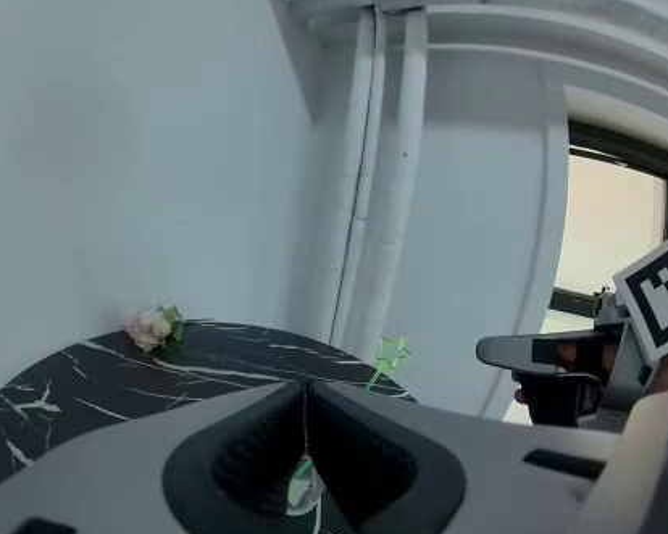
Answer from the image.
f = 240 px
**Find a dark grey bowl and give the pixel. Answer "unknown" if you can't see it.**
unknown

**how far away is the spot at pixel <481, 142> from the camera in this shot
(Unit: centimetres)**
94.3 cm

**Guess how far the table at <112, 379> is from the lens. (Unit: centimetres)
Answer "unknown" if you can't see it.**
34.0 cm

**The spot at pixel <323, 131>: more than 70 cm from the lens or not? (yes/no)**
yes

